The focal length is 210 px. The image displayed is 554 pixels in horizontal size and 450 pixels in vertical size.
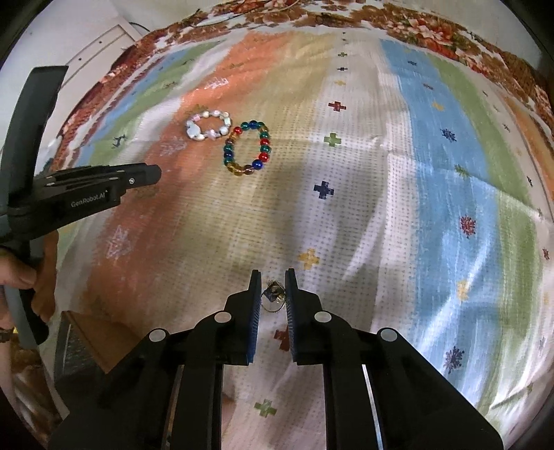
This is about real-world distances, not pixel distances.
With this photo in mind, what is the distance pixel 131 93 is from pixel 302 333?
59.8 centimetres

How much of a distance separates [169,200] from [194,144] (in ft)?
0.249

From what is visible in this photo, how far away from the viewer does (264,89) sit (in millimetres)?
241

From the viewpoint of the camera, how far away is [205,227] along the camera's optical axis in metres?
0.174

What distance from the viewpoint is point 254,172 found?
18.7 centimetres

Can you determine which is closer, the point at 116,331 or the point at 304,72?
the point at 116,331

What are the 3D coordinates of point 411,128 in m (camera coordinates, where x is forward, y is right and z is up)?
(0.177, 0.144, 0.105)

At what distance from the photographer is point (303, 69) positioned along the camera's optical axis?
253mm

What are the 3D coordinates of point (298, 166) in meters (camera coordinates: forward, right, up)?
(0.180, 0.020, 0.053)

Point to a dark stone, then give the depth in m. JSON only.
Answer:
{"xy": [274, 294], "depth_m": 0.143}

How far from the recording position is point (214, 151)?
8.25 inches

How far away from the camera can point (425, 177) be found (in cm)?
15.6

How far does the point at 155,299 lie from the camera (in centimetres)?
15.4

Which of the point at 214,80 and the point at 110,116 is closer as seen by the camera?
the point at 214,80

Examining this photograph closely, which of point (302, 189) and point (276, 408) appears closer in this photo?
point (276, 408)

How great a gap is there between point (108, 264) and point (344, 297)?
22.8 centimetres

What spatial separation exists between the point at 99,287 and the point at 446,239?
338mm

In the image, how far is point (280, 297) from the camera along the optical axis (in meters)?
0.142
